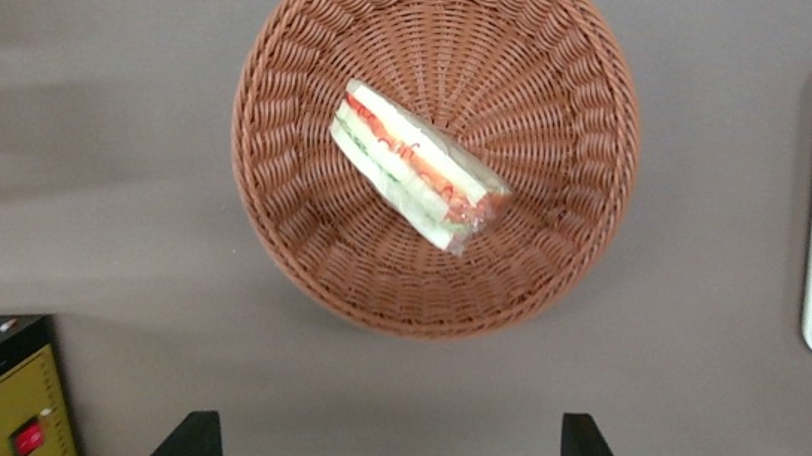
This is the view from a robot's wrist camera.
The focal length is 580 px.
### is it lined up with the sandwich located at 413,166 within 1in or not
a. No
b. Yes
a

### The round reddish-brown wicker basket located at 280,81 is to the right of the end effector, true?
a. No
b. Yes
a

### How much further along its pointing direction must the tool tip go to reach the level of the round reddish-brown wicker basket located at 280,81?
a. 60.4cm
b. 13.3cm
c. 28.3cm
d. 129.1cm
c

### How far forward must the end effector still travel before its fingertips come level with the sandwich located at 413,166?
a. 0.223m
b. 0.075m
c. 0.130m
a

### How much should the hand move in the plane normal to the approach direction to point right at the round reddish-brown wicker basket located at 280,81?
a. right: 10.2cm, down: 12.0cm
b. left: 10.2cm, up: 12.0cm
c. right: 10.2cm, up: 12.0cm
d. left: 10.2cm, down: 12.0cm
b

